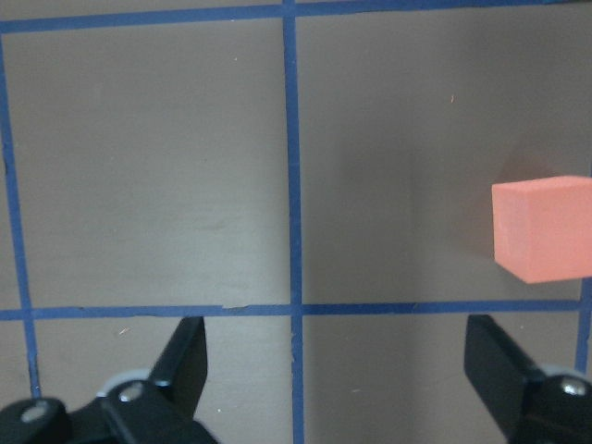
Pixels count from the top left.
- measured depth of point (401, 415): 15 in.
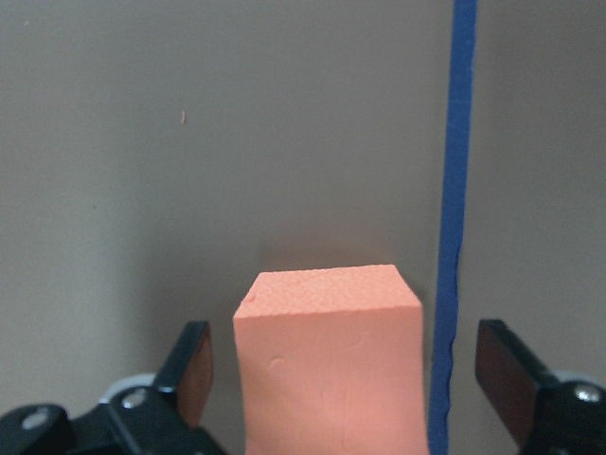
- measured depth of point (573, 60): 7 in.
